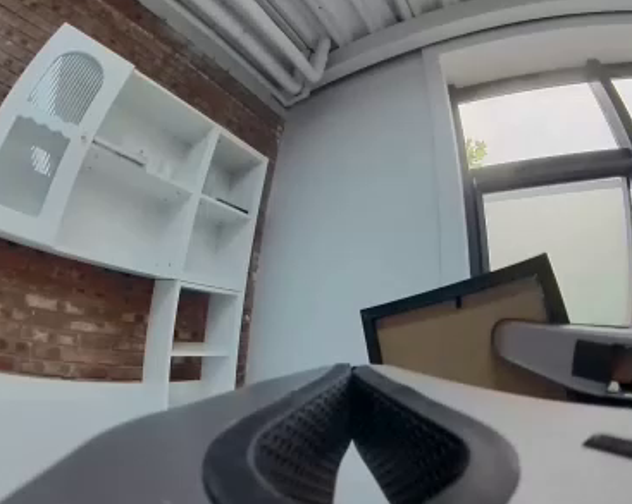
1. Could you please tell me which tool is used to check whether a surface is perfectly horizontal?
A spirit level.
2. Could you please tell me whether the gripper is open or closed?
The gripper looks closed, with its fingertips together.
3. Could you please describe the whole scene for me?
A white cabinet with open compartments and a glass-fronted door stands against a red brick wall on the left, next to a plain pale wall. On the right, a dark-framed panel with a brown back leans near a large window with dark frames. Pipes run along the ceiling, and dark gripper fingers are visible at the bottom of the view.
4. Need depth of the point at (393,441) from the camera.
3.1 in
5. Depth of the point at (507,241) from the viewer?
42.7 in
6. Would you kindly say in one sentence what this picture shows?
It is a low, upward-looking view from a gripper of a room with a white shelving unit, exposed brick, a leaning frame and a large window.
7. Could you check if the shelf at (130,178) is closer to the camera than 20 in? Reply YES or NO.
NO
8. Tell me the distance from the viewpoint to the point at (312,408).
3.2 in
